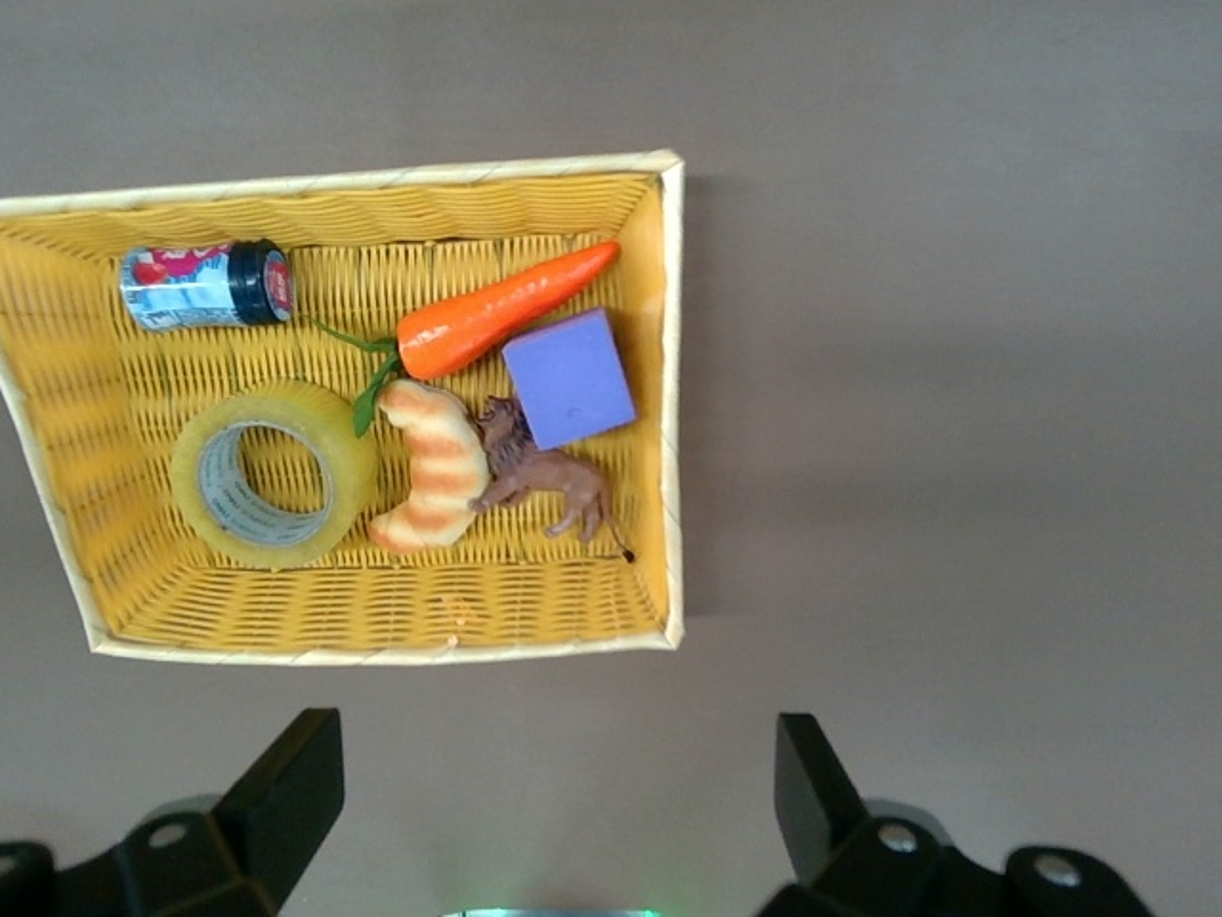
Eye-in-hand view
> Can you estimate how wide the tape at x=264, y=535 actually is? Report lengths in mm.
Just about 116 mm.
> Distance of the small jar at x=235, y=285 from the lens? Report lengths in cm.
Maybe 40.6 cm.
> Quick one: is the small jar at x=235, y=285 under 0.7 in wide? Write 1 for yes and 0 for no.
0
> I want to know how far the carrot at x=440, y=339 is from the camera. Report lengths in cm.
Close to 43.0 cm.
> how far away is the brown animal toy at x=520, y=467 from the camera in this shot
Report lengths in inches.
It's roughly 18.1 in from the lens.
